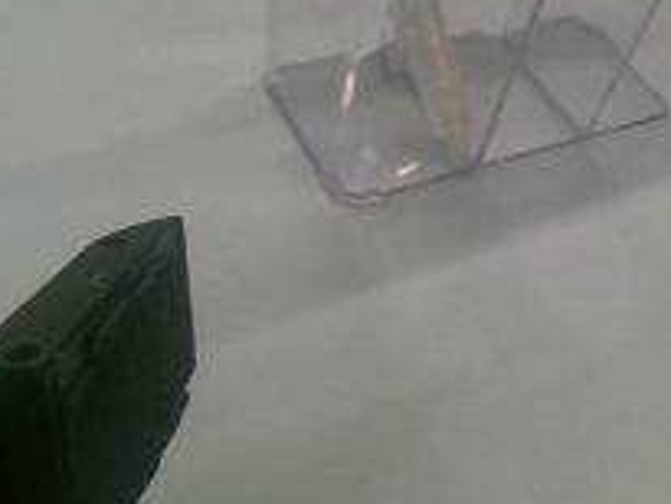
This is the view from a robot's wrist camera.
Operator: How far back from the lens is the pen @ (417,4)? I need it in millimeters. No need to be exact.
Robot: 151
Operator: I want to know how far pixel (99,67) is from the camera. I need it in millimeters. No need to be exact.
Robot: 215
Operator: Which is the far one, pixel (14,466) or pixel (220,171)?
Robot: pixel (220,171)
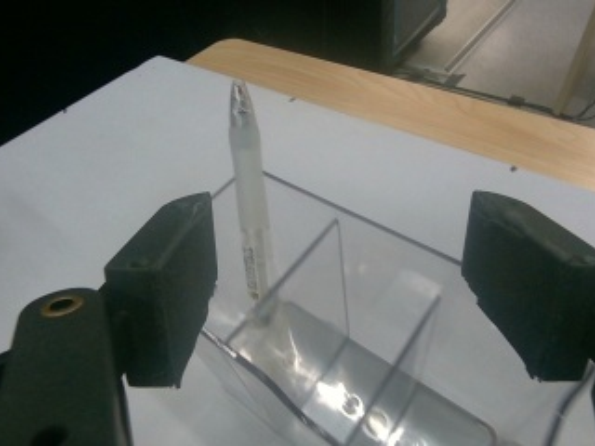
Operator: How far back from the lens is pixel (121,114)? I need it in millimeters. No need to be exact.
Robot: 401
Operator: I want to know how far pixel (547,114) is from the camera. I need it in millimeters. No need to be exact.
Robot: 1394
Operator: Which is the far one, the white pen @ (250,196) or pixel (398,173)?
Robot: pixel (398,173)
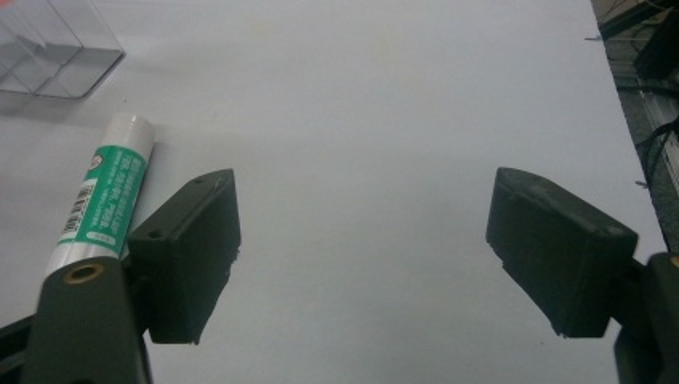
Operator: How far back from the lens is the glue stick @ (100,199)? I need it in millimeters. No need to be exact.
Robot: 166
Operator: I want to know how far pixel (394,154) is from the camera. I need it in millimeters. No need to be exact.
Robot: 197
Operator: Which is the far one, pixel (614,268) or pixel (484,88)?
Robot: pixel (484,88)
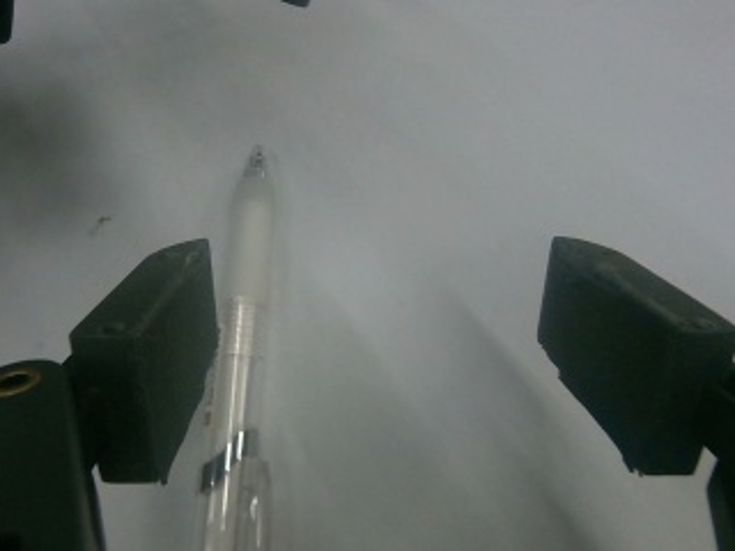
Operator: How far back from the lens is pixel (671,198)? I need it in millimeters. No need to be exact.
Robot: 146
Operator: I want to know how far pixel (320,244) is from the camera. I need it in millimeters. No need to be exact.
Robot: 138
Operator: Which is the far one, pixel (430,37) or pixel (33,177)?
Robot: pixel (430,37)
